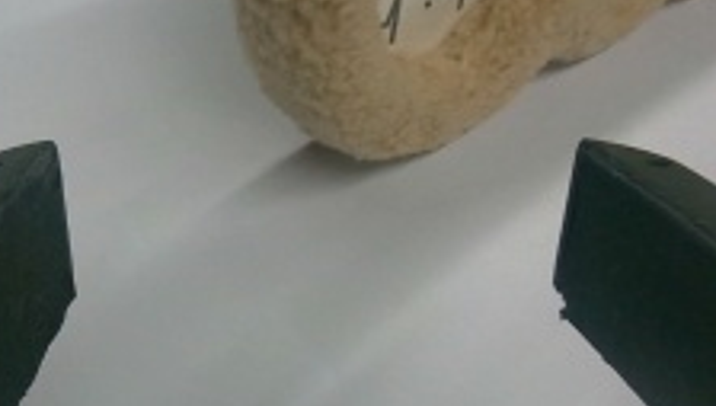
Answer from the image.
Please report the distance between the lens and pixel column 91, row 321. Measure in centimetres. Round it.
15cm

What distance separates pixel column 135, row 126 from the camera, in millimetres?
186mm

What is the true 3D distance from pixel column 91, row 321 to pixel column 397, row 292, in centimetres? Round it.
8cm

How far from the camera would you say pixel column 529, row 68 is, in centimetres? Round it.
22cm

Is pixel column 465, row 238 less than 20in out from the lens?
yes

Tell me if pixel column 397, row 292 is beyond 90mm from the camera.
yes

